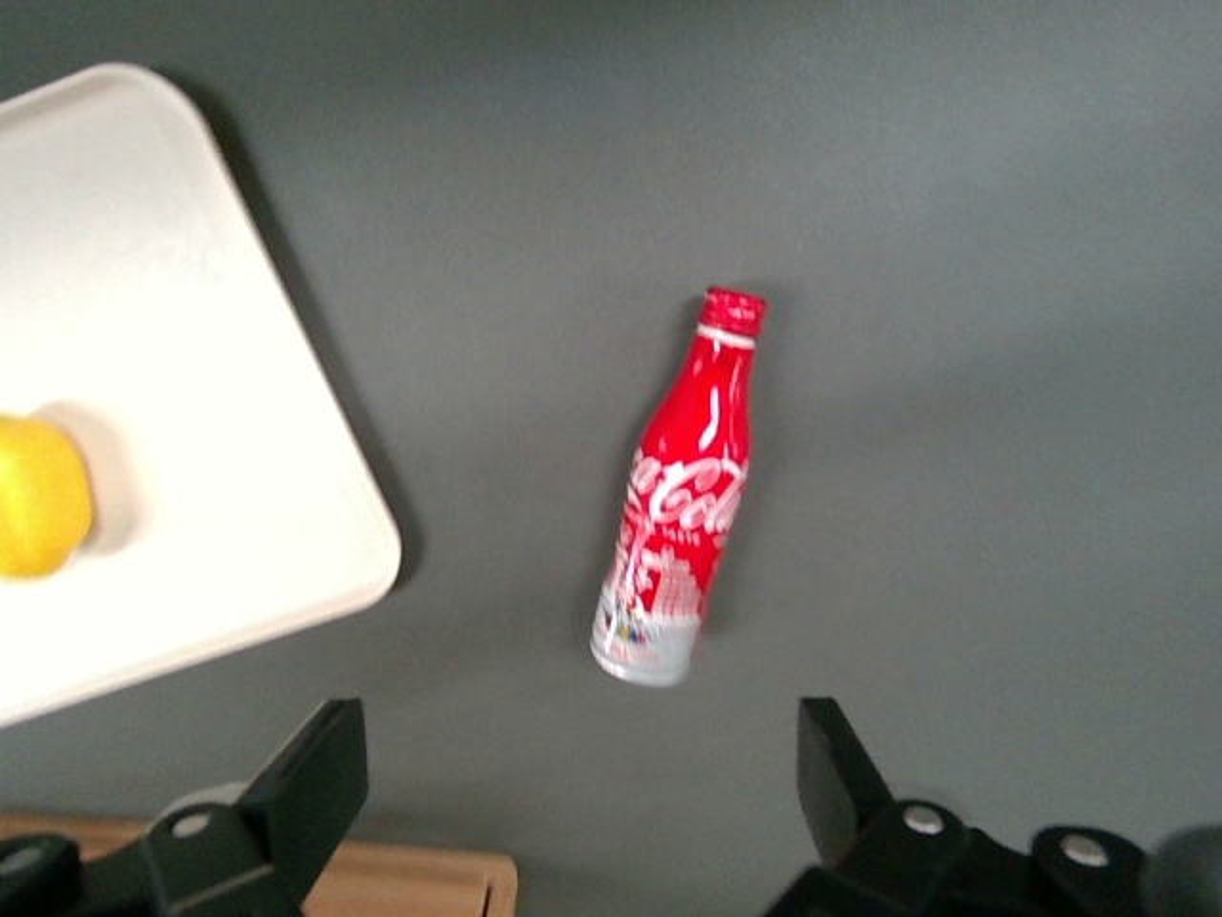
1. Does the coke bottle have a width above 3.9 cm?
Yes.
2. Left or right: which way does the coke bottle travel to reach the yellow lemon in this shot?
Left.
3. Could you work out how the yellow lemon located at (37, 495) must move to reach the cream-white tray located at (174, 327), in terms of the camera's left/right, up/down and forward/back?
5.8 cm to the right; 8.0 cm up; 1.0 cm forward.
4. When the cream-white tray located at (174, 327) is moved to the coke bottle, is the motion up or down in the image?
Down.
